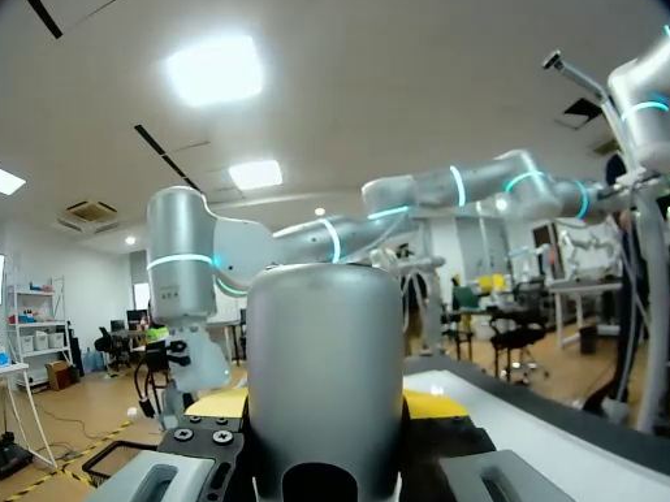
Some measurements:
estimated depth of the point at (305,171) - 347.5 cm
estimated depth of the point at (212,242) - 38.2 cm
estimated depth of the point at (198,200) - 36.2 cm
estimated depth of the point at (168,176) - 279.3 cm
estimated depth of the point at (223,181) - 330.4 cm
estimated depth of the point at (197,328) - 31.3 cm
